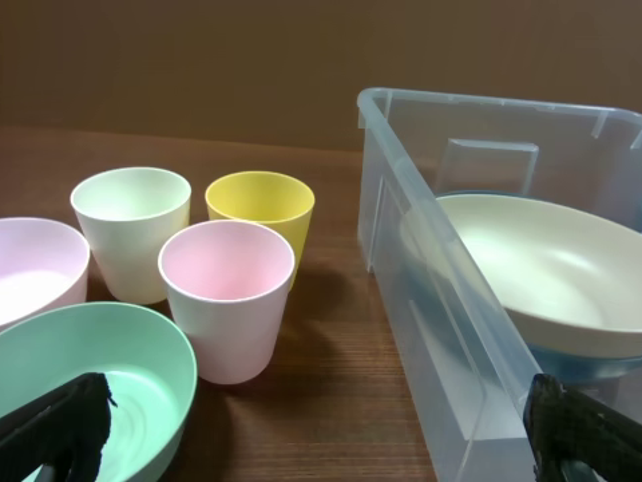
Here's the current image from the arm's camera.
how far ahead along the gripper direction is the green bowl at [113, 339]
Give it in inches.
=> Along the gripper's pointing direction, the green bowl lies ahead of the fingertips by 5.4 inches.
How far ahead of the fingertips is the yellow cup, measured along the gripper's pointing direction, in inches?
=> Counting only the direction the gripper points, the yellow cup is ahead of the jaw tips by 9.9 inches.
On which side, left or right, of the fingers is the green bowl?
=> To center on the green bowl, the arm must translate left.
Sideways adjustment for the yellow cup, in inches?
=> The left/right gap between the gripper fingers and the yellow cup measures 1.9 inches to the left.
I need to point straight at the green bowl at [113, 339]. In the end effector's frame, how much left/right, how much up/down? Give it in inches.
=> To center the green bowl at [113, 339] on the tool axis, the gripper moves 4.9 inches to the left and 3.8 inches down.
